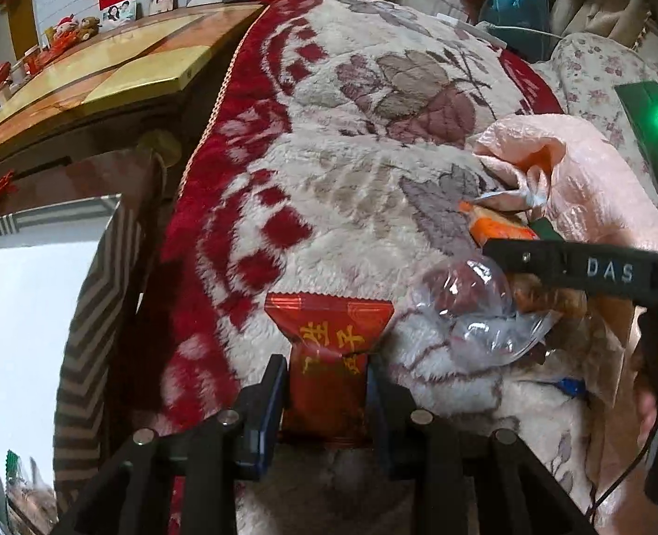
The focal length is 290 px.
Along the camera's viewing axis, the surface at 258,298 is 153 mm out.
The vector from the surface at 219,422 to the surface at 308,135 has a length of 236 mm.
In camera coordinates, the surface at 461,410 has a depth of 130 mm.
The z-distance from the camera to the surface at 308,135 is 240 mm.
